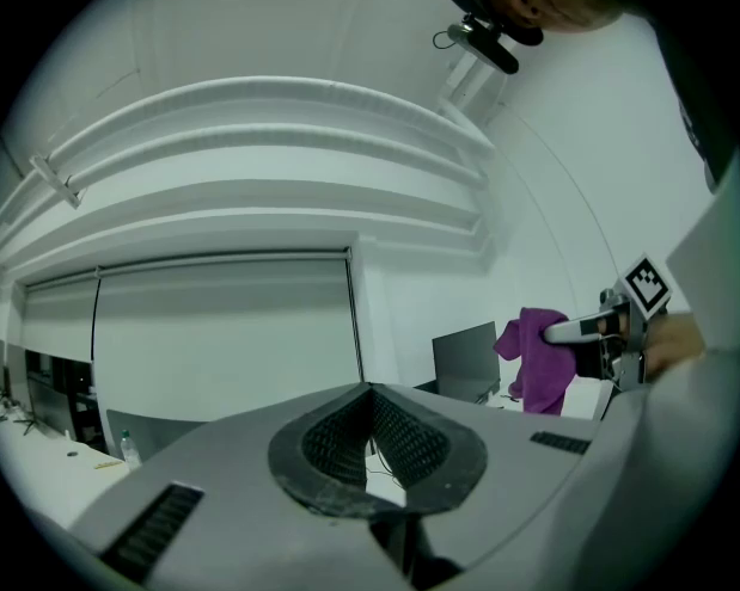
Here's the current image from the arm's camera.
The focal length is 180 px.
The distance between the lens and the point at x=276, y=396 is 75.0 cm.
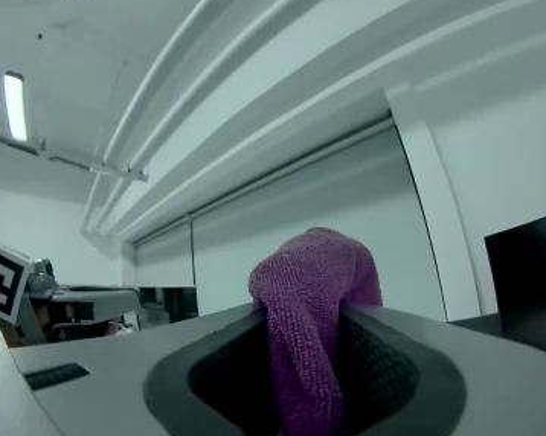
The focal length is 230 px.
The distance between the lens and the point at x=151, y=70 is 78.7 cm.
